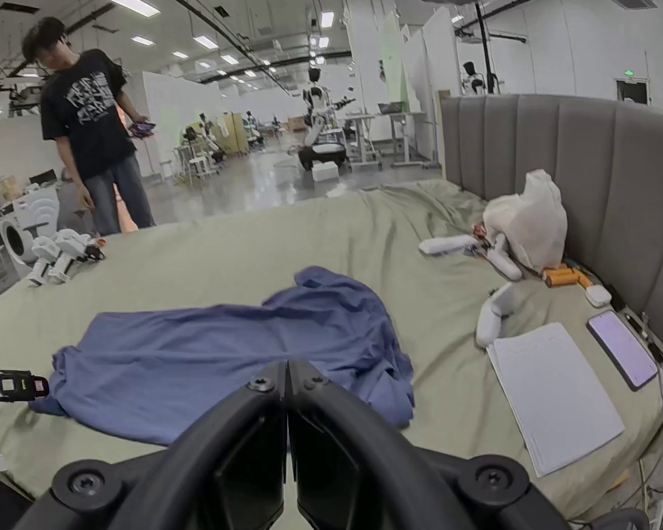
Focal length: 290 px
Depth-wise, of point column 248, row 15 and point column 101, row 186, the nearer is point column 101, row 186.
Point column 248, row 15 and point column 204, row 167 sit about 475 cm from each other.
The distance between the camera and point column 157, row 41 comes out to 477 cm.
Of point column 179, row 322 and point column 420, row 107, the one in front from the camera's view is point column 179, row 322.
